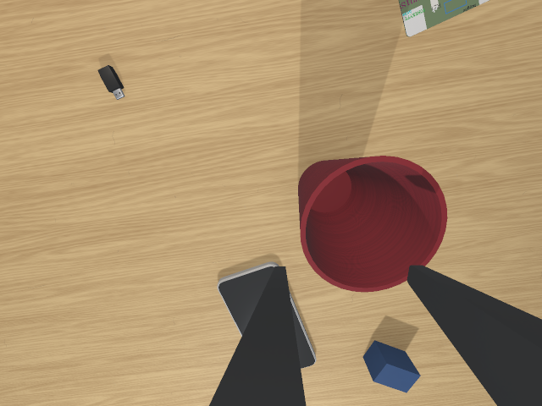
Looking at this photo, what's the depth of the spot at pixel (225, 17)?
A) 103 mm
B) 189 mm
C) 56 mm
D) 31 mm
Answer: B)
Checking: how far is the cup near (369, 220) from my camera right now?
A) 186 mm
B) 100 mm
C) 344 mm
D) 54 mm
Answer: A)
In this picture, how far from the camera is the spot at pixel (202, 76)?
A) 201 mm
B) 920 mm
C) 1967 mm
D) 431 mm
Answer: A)
is the spot at pixel (395, 271) more distant from the lens than the plug near (112, 81)
A) No
B) Yes
Answer: A)
I'm wondering how far the spot at pixel (225, 17) is from the block near (390, 366).
A) 1050 mm
B) 389 mm
C) 639 mm
Answer: B)
need distance the spot at pixel (202, 76) to the cup near (369, 220)
A) 53 mm
B) 365 mm
C) 100 mm
D) 191 mm
Answer: D)
What's the length of the vector from the spot at pixel (183, 96) to the plug near (112, 81)?
A) 127 mm
B) 59 mm
Answer: B)
Need depth of the block near (390, 366) from the camera.
A) 118 mm
B) 255 mm
Answer: B)
